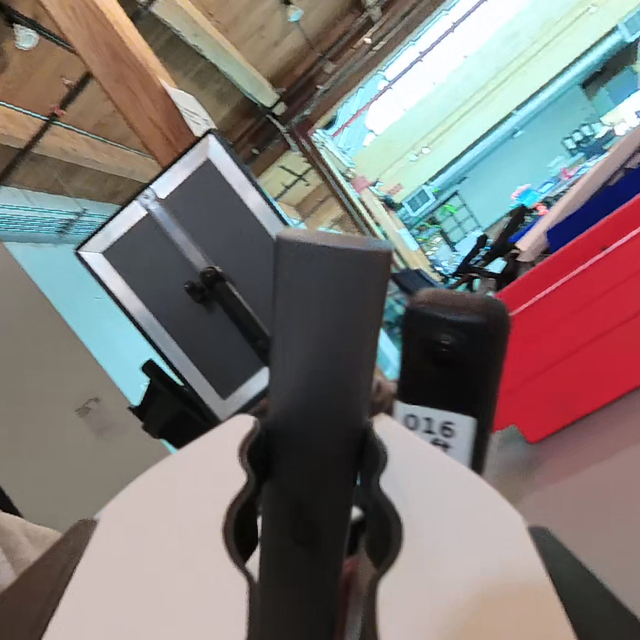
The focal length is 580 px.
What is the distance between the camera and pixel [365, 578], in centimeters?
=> 13.1 cm.
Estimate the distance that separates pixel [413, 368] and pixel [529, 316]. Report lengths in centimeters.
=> 22.0 cm.
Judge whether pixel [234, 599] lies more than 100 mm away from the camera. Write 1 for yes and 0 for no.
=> 0
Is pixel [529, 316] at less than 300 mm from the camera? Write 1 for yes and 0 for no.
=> 0
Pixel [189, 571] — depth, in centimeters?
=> 7.8 cm.
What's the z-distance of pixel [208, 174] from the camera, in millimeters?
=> 844 mm.
